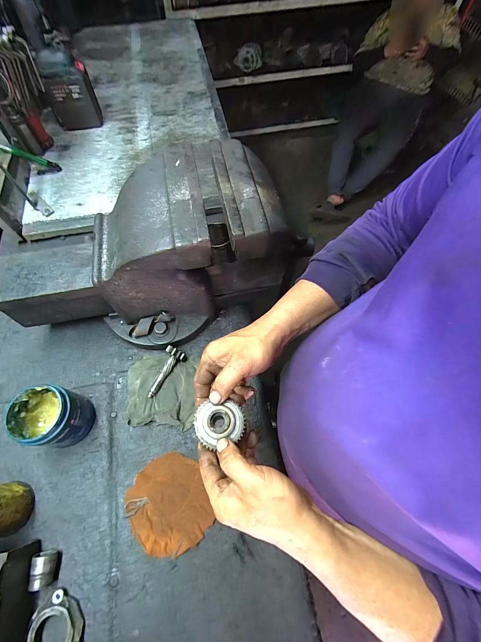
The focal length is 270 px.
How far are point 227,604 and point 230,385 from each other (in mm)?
355

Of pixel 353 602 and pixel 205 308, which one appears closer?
pixel 353 602

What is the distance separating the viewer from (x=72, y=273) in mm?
455

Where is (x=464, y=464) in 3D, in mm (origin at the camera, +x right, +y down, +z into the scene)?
(138, 89, 174)

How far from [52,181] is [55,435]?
2.244 ft

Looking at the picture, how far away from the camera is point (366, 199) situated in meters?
1.883

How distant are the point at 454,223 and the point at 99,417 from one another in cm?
57.0

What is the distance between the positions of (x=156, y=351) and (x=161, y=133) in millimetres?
693

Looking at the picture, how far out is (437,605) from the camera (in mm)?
232

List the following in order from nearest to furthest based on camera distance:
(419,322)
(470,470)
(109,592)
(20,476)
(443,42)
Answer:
(470,470) < (419,322) < (109,592) < (20,476) < (443,42)

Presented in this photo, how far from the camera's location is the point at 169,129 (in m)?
0.831

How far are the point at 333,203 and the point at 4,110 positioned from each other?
1.662 meters

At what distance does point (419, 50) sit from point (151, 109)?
5.673 feet

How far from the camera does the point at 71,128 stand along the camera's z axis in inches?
32.55

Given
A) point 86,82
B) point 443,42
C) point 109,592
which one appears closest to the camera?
point 109,592

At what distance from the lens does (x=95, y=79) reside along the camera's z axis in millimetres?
967

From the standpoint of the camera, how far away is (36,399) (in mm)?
439

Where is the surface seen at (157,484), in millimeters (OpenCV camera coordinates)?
(-142, 275, 449)

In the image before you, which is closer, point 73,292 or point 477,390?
point 477,390

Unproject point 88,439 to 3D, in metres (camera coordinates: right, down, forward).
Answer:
(-0.276, 0.214, 0.476)

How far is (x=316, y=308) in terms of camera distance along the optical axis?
0.364 metres

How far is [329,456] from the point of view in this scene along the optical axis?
274 mm

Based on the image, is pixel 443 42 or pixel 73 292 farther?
pixel 443 42
